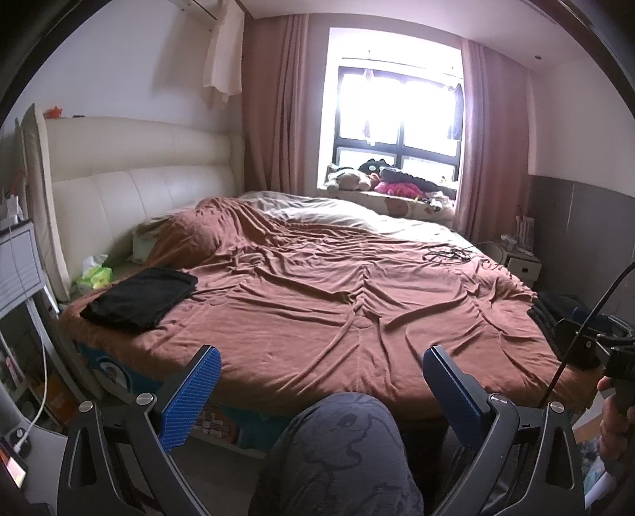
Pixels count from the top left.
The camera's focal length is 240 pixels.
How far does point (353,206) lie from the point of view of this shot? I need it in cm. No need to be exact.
161 cm
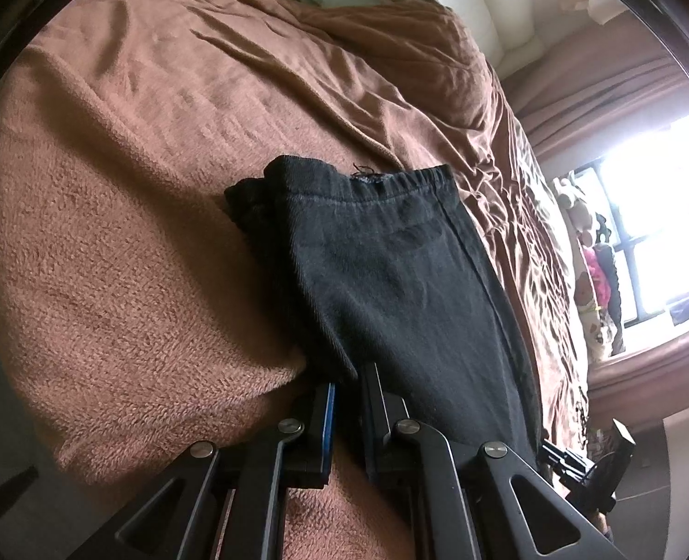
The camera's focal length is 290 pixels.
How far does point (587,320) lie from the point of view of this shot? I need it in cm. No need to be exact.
123 cm
